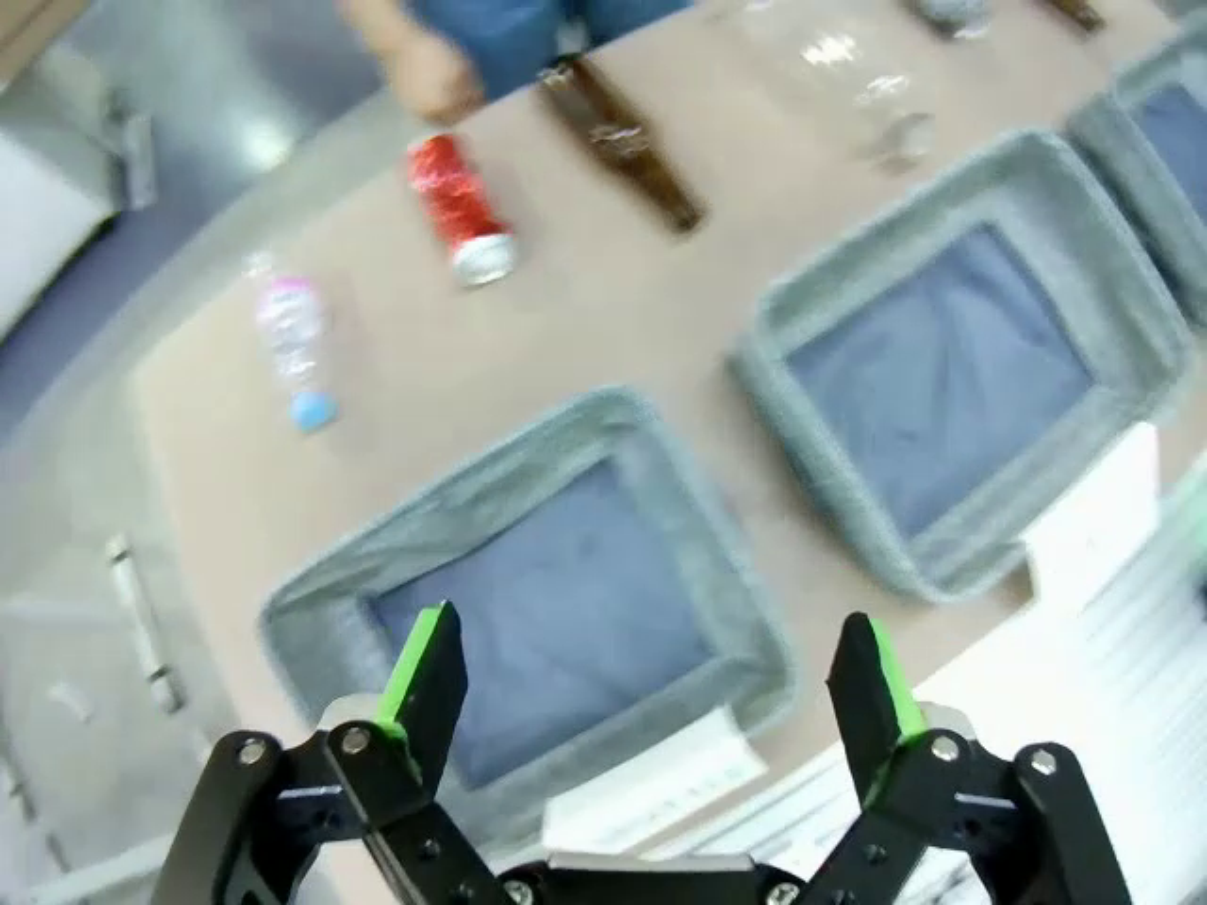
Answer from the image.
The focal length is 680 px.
What's the red can's width? Tell me briefly.
The red can is roughly 0.048 meters across.
